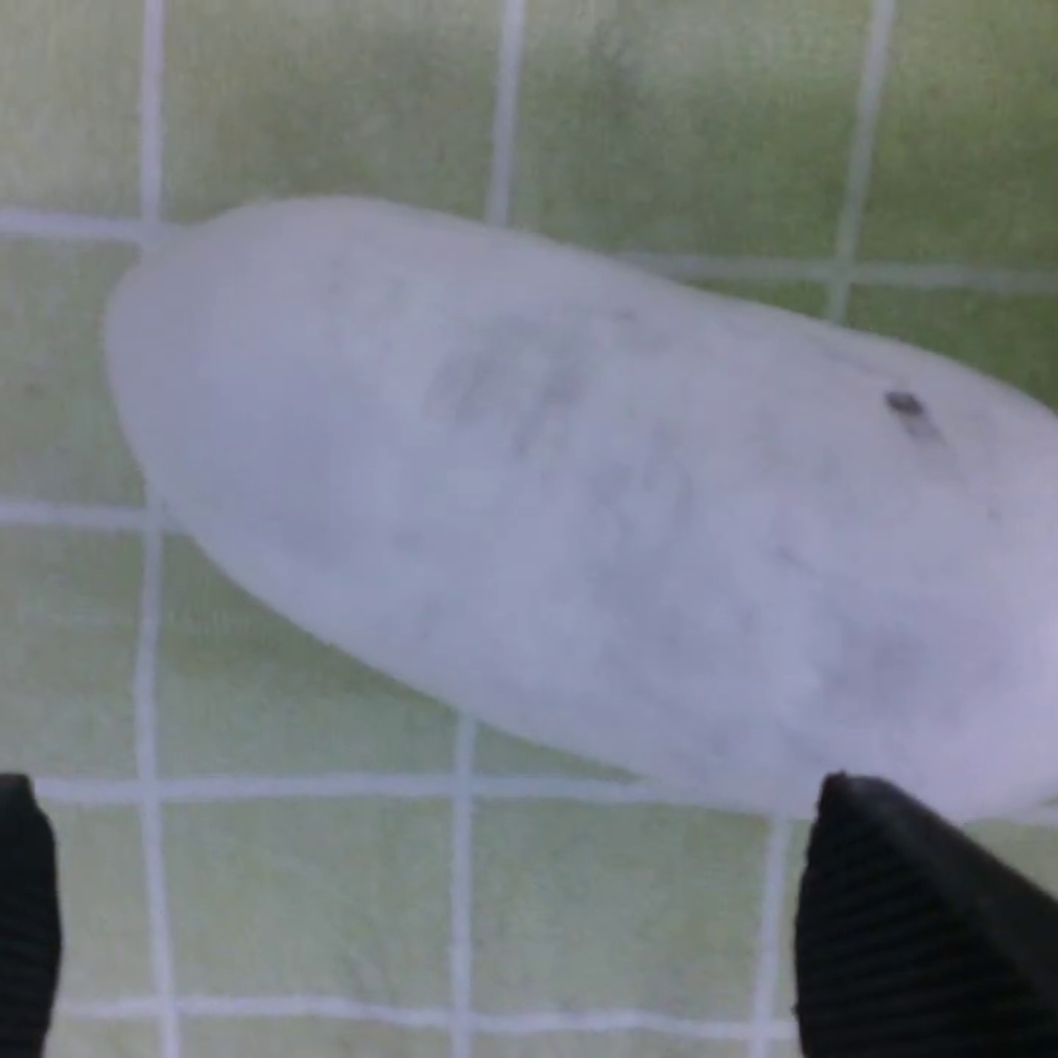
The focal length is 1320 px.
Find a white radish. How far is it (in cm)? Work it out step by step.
Location: (635, 501)
Edges: (567, 750), (701, 291)
Size in the image = √((701 − 567)² + (750 − 291)²) = 478 px
True size ≈ 5.4 cm
Distance = focal length × true size ÷ size in the image = 1320 × 5.4 ÷ 478 = 14.9 cm
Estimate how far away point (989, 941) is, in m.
0.087
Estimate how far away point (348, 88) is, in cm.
18.1
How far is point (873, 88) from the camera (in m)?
0.178
